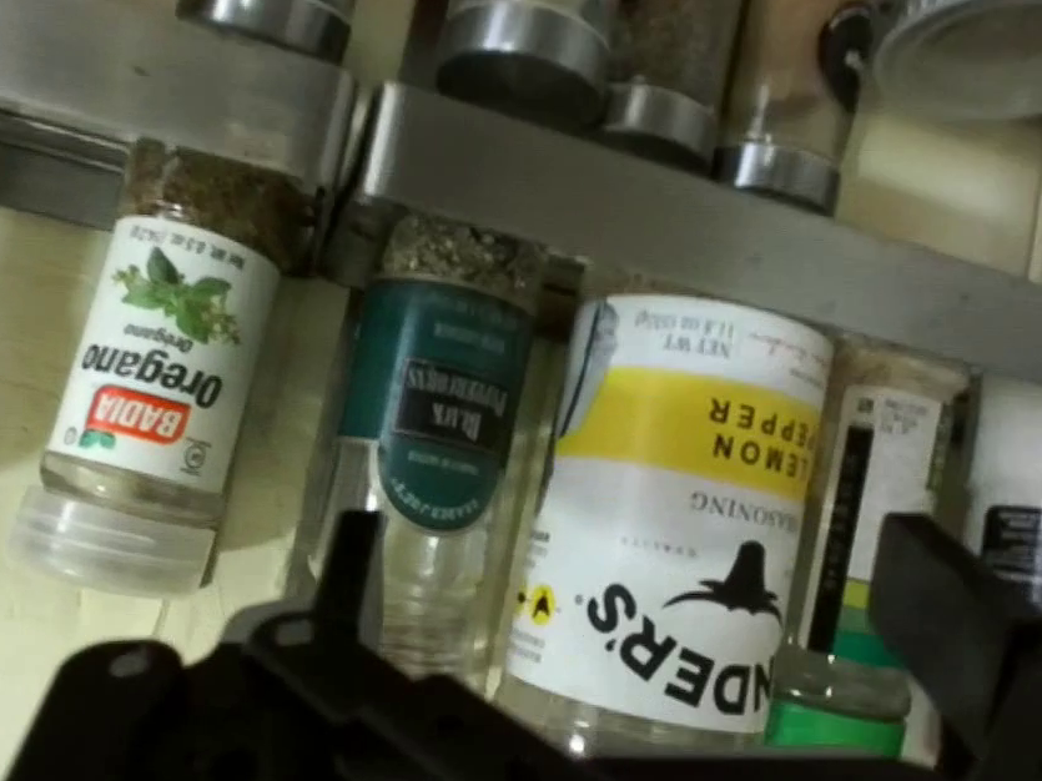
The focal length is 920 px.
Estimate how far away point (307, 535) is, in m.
0.26
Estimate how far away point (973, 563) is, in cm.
13.6
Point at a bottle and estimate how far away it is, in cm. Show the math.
Pixel: (120, 515)
Opposite edges: (78, 349), (246, 399)
Size in the image = √((246 − 78)² + (399 − 349)²) = 175 px
Physical size ≈ 4.0 cm
Distance = focal length × physical size / size in the image = 920 × 4.0 / 175 = 21.0 cm
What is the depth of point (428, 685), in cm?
9.7
